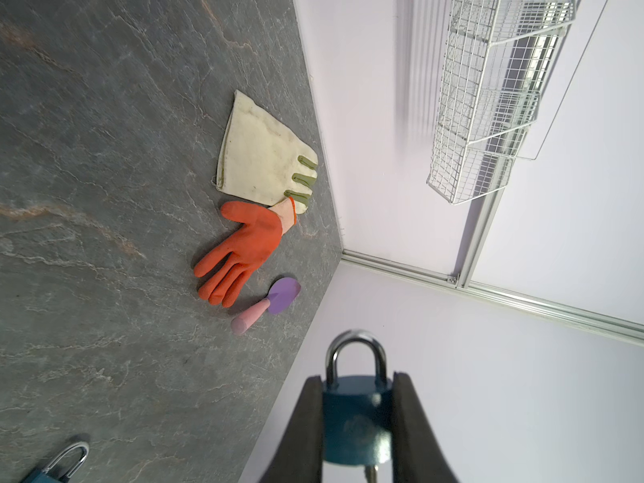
Operator: Please tell me the depth of pixel (243, 203) as seen from the camera. [centimetres] Digits only.
Robot: 41.9
Operator: Please tell me the depth of pixel (41, 305) as seen from the camera. [centimetres] Digits only.
Robot: 25.3
Operator: Please tell me the depth of pixel (530, 456) as seen from the camera. [centimetres] Digits only.
Robot: 55.5
Operator: Please tell me the depth of pixel (560, 206) as seen from the camera. [centimetres] Digits only.
Robot: 50.3
Operator: Please tell me the depth of pixel (178, 118) as seen from the camera. [centimetres] Digits only.
Robot: 32.0
Operator: Please tell me the depth of pixel (436, 273) as seen from the camera. [centimetres] Digits only.
Robot: 83.5
Operator: Let me know the depth of pixel (101, 226). [centimetres] Digits only.
Robot: 27.7
